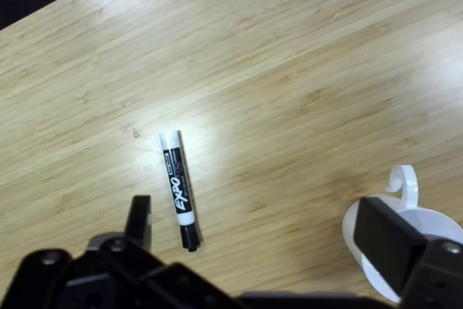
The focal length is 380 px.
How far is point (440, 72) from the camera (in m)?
0.333
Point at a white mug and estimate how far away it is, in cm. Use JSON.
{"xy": [433, 224], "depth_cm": 26.5}
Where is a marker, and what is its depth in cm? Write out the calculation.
Pixel: (177, 171)
Edges: (168, 132), (193, 251)
Size in pixels = sqrt((193 - 168)**2 + (251 - 132)**2) = 122 px
Real size ~ 11.9 cm
Distance = focal length * real size / size in pixels = 380 * 11.9 / 122 = 37.1 cm
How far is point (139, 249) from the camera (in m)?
0.114
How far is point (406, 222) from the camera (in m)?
0.134
